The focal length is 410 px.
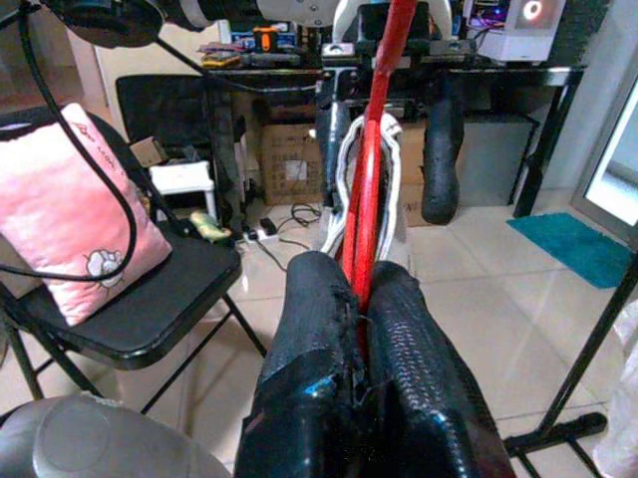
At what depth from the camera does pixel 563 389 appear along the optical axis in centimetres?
85.6

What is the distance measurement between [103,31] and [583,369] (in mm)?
961

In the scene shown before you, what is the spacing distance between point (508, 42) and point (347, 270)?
1.624 m

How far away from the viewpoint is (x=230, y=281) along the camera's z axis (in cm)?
91.8

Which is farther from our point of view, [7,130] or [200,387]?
[200,387]

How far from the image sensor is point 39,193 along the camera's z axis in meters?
0.732

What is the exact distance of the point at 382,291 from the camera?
8.0cm

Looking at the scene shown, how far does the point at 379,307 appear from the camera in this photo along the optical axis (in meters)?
0.076

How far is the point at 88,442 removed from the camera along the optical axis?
259mm

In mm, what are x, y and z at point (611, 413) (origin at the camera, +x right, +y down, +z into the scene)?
(530, 325, 725)

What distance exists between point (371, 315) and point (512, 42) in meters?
1.649

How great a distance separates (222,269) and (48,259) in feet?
1.087

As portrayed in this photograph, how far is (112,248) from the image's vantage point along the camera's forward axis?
804 millimetres

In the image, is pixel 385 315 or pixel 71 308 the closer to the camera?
pixel 385 315

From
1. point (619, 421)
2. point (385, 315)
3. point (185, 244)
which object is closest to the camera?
point (385, 315)

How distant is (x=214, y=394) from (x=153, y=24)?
1052 millimetres

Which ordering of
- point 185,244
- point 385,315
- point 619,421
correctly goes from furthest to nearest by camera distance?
point 185,244 > point 619,421 > point 385,315

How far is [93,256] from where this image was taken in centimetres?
77.7

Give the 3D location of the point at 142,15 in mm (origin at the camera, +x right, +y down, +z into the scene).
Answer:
(-118, -146, 265)

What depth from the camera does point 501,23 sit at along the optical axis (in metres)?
1.395

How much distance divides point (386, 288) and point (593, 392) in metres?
1.334

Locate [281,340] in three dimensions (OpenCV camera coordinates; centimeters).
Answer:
(-0.6, 1.7, 6.5)
